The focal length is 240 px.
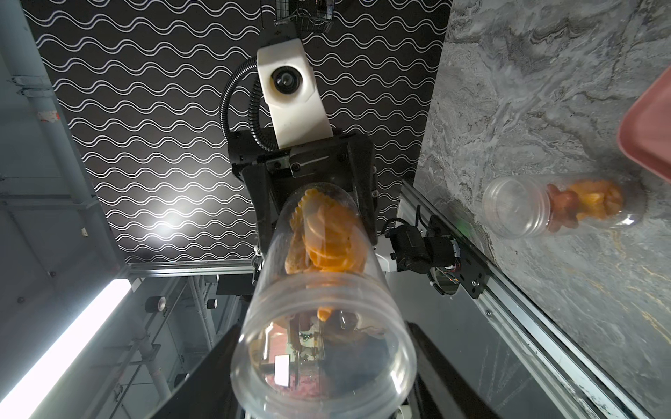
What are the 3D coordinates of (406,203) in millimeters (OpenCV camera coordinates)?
(261, -6, 754)

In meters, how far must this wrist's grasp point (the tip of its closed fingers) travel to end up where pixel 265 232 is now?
0.086

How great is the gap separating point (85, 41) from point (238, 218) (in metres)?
0.522

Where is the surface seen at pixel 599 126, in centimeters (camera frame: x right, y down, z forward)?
(32.0, -8.5, 27.2)

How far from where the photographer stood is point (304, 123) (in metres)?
0.195

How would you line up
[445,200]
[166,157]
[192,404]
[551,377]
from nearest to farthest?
1. [192,404]
2. [551,377]
3. [445,200]
4. [166,157]

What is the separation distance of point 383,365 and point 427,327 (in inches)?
26.50

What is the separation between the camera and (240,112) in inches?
24.68

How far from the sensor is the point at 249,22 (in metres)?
0.551

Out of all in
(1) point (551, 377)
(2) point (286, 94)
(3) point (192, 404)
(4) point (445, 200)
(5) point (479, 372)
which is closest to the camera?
(3) point (192, 404)

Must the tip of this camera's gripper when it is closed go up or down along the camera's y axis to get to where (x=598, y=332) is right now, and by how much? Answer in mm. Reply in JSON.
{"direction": "down", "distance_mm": 90}

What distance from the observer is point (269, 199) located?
173 millimetres

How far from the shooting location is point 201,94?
1.966ft

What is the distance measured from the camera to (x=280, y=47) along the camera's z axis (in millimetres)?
158

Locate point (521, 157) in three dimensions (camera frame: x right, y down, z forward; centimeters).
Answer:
(31.0, -7.0, 36.9)

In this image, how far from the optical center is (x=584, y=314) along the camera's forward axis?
28.9cm

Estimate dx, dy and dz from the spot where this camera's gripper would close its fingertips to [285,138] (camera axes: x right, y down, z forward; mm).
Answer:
(-35, -104, 108)

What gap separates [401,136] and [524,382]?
22.86 inches

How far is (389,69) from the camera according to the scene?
0.636 meters

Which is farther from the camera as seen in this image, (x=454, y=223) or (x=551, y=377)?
(x=454, y=223)

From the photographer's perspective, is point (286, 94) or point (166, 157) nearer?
point (286, 94)

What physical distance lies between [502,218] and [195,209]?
2.488 feet

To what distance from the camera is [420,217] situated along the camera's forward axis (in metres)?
0.654

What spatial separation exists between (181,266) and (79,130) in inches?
17.48

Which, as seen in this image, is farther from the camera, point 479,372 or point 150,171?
point 150,171

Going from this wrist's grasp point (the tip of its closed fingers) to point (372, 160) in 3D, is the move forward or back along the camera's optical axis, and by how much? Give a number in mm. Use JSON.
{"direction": "forward", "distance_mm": 76}

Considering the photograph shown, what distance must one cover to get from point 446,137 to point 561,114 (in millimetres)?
246
